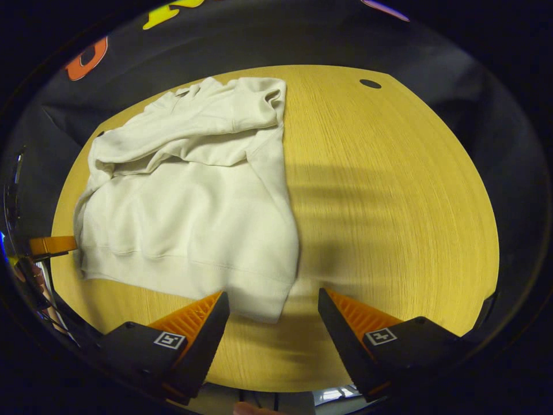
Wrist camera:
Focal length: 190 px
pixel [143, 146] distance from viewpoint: 193 mm
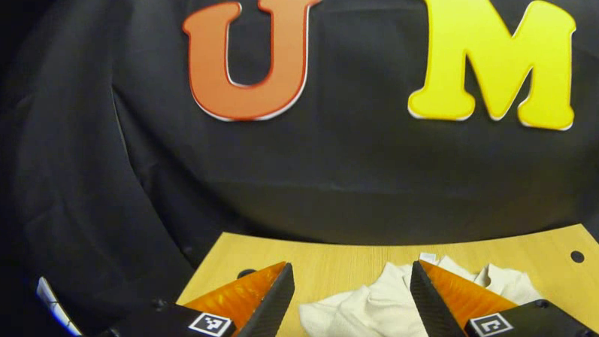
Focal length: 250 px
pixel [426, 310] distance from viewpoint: 98 mm
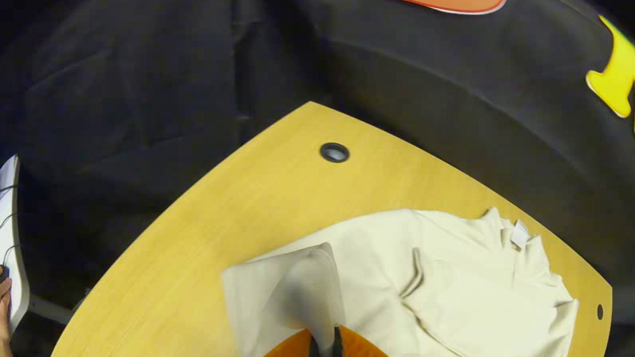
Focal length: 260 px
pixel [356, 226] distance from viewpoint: 322 mm
